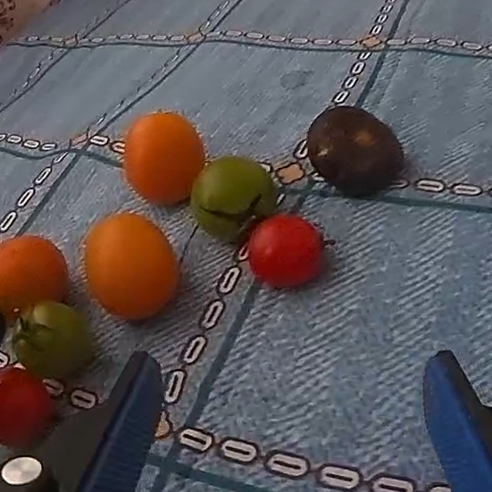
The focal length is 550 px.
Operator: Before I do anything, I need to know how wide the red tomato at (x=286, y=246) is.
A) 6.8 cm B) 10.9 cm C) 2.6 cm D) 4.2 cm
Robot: C
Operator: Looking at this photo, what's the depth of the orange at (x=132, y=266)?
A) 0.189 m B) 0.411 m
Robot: A
